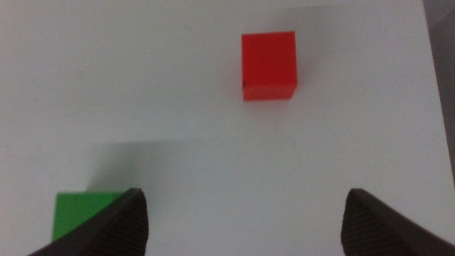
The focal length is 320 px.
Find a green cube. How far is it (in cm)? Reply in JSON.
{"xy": [80, 214], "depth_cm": 27.0}
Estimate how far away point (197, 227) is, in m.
0.312
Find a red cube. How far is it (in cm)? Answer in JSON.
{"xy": [269, 65], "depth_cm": 28.9}
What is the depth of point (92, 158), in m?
0.333
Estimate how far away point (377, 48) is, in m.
0.337
